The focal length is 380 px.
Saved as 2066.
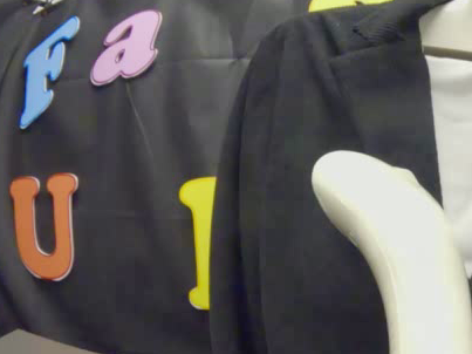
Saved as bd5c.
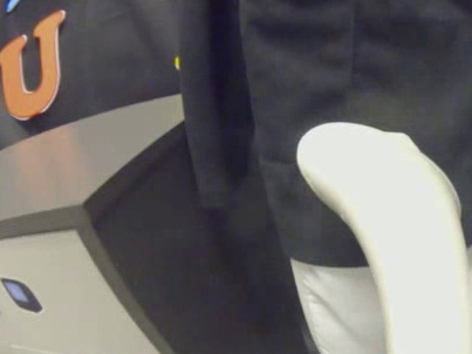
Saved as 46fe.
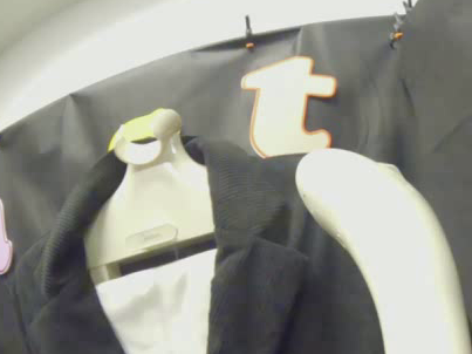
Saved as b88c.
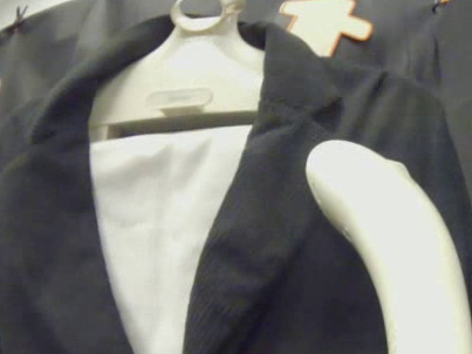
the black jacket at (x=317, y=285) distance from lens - 18.5 cm
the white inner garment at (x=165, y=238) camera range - 20.3 cm
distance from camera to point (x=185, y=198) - 20.6 cm
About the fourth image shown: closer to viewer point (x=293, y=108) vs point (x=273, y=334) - point (x=273, y=334)
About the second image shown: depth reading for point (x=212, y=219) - 39.3 cm
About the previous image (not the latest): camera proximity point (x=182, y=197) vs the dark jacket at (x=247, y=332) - the dark jacket at (x=247, y=332)
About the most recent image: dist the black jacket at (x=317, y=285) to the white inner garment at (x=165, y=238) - 8.8 cm
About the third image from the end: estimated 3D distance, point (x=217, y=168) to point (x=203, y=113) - 5.6 cm
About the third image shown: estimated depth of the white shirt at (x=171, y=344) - 25.3 cm
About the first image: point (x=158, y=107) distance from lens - 83.9 cm
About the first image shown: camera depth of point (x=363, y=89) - 26.1 cm
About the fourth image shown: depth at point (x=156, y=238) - 20.6 cm
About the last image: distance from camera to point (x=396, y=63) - 74.2 cm
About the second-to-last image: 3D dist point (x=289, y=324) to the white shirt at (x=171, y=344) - 9.5 cm
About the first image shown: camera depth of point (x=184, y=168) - 80.7 cm
